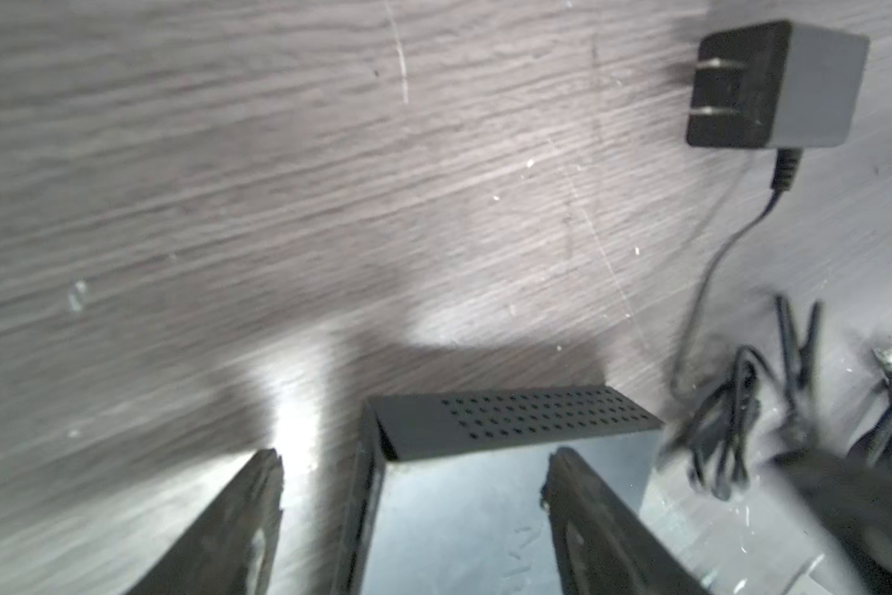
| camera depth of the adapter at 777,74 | 5 inches |
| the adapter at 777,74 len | 2 inches |
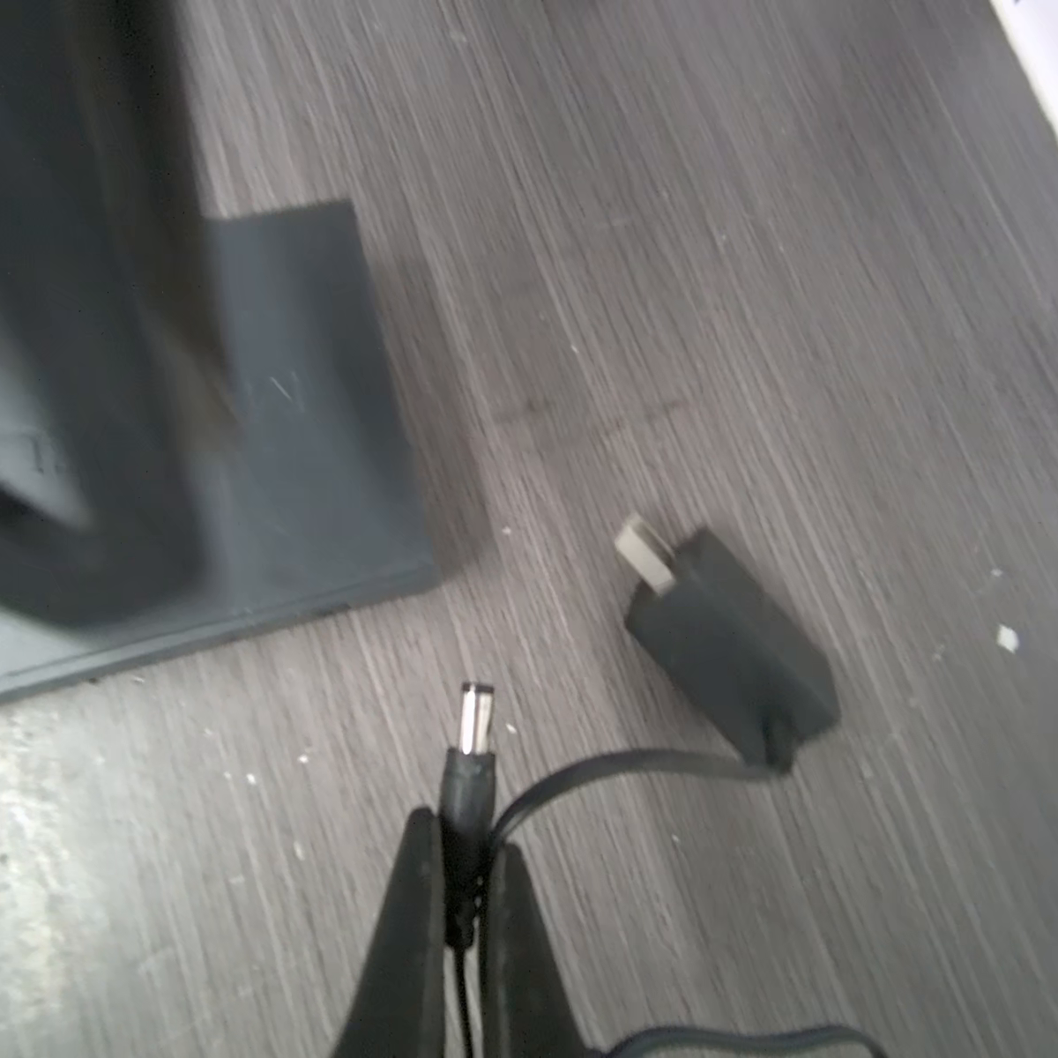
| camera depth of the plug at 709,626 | 6 inches |
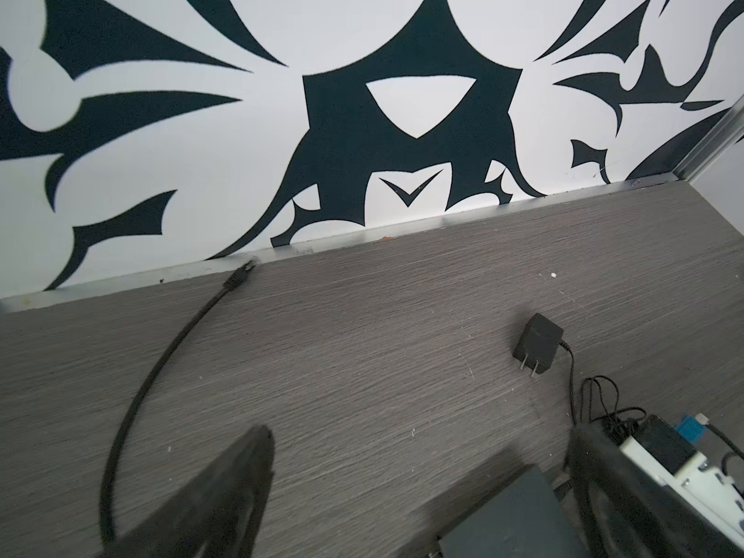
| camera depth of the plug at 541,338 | 13 inches |
